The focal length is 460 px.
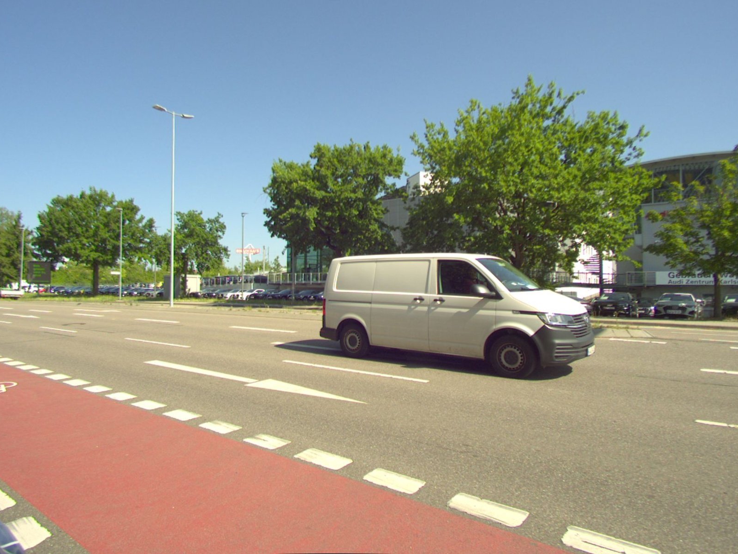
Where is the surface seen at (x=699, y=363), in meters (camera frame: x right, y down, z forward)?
(5.74, 1.47, 8.47)

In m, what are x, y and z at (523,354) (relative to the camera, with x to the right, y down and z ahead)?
(2.32, 1.13, 7.12)

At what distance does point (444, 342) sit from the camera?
7.60m

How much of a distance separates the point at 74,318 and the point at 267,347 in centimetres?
1486

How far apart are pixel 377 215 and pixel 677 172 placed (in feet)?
89.1

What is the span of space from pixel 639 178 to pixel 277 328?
866 inches

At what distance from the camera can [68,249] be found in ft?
164

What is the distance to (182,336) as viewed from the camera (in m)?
12.6

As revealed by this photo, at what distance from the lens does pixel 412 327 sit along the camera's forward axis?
791cm

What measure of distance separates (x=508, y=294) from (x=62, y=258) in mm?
64235

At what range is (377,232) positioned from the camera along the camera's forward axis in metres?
30.0

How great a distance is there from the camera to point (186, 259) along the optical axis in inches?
1675

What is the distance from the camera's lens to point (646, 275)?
1522 inches

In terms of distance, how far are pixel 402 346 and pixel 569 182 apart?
16.3 metres

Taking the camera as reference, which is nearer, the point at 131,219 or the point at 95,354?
the point at 95,354

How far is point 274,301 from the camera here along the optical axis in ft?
127

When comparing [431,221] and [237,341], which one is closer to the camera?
[237,341]

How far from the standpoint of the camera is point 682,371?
25.5ft

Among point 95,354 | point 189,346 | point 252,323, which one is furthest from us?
point 252,323

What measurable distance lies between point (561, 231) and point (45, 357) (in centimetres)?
2321

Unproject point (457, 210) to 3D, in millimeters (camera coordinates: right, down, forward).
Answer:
(4800, -3536, 25523)

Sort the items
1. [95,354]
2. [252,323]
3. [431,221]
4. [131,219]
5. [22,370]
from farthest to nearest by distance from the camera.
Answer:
[131,219] > [431,221] > [252,323] > [95,354] > [22,370]

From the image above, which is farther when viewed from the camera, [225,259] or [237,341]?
[225,259]
